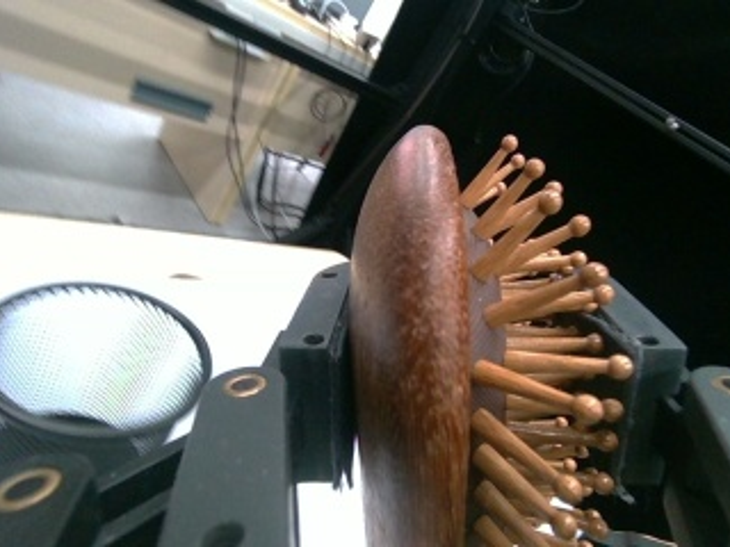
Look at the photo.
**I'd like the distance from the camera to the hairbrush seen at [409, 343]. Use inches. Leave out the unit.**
2.7

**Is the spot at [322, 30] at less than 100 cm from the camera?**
nope

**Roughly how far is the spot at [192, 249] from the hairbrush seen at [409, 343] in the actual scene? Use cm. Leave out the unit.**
47.7

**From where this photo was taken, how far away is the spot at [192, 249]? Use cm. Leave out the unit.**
51.0

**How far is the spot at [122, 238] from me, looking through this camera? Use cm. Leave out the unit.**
47.0

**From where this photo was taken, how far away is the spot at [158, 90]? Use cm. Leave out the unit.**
136.5

